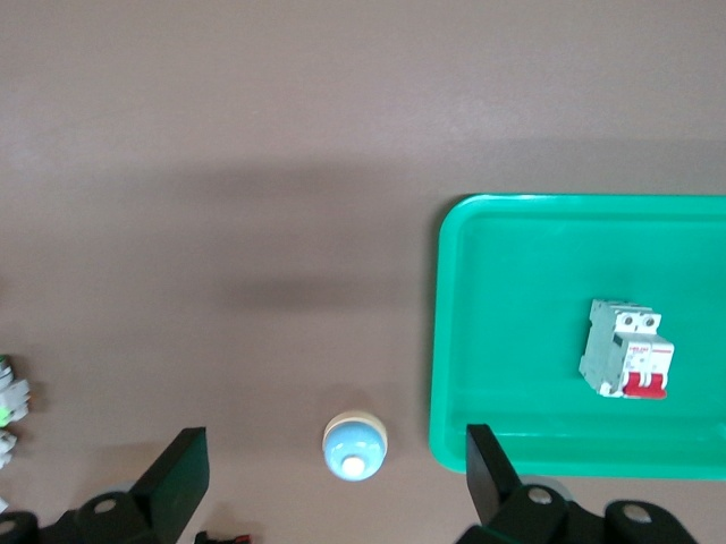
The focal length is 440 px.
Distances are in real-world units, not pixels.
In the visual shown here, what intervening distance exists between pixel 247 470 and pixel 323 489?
8.3 centimetres

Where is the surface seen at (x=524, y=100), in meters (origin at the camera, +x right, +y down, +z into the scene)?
(0.129, -0.141, 0.354)

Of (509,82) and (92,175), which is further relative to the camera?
(92,175)

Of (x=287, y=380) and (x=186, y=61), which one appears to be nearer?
(x=186, y=61)

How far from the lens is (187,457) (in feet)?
0.433

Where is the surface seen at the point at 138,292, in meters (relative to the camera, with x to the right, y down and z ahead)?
(-0.213, 0.018, 0.410)

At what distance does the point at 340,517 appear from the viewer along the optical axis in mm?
473

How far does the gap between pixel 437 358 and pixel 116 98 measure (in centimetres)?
35.3

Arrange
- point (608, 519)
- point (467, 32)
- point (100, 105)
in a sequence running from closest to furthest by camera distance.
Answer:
point (608, 519) < point (467, 32) < point (100, 105)

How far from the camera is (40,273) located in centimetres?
40.8

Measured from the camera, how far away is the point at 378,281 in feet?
1.309

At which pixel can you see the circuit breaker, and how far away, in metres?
[629, 348], 0.338 metres

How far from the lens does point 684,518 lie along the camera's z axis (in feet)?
1.501

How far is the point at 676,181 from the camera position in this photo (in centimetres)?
36.6

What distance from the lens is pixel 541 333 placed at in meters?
0.406

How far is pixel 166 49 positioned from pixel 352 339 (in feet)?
0.961

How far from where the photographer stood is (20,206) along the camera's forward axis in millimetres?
392

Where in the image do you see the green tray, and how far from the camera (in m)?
(512, 339), 0.409 m

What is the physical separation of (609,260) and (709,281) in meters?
0.094
